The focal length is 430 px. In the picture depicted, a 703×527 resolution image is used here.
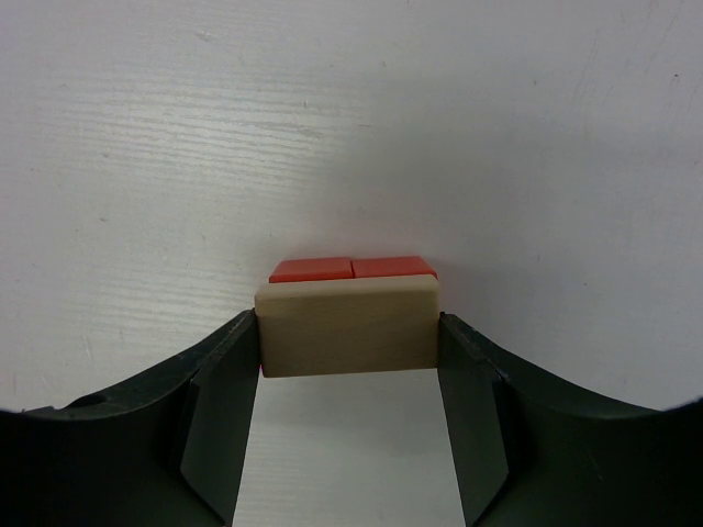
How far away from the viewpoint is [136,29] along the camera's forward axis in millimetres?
159

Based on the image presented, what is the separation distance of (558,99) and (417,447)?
16.0 centimetres

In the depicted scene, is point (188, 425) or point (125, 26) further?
point (125, 26)

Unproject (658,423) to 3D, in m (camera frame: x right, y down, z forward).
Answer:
(0.030, 0.016, 0.042)

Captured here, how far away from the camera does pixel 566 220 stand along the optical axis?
177mm

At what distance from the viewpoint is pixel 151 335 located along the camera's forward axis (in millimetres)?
183

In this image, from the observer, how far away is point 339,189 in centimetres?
17.3

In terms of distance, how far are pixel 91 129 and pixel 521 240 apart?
0.579 feet

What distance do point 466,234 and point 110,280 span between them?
148 millimetres

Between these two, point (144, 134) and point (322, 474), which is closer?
point (144, 134)

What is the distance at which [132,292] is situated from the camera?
0.588 feet

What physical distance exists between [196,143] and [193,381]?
11.1 cm

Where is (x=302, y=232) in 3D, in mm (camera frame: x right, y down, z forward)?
(-18, -12, 176)

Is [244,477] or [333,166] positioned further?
[244,477]

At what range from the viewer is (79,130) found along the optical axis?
0.166 metres

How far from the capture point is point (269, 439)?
0.195 m

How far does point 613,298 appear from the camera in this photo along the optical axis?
185mm
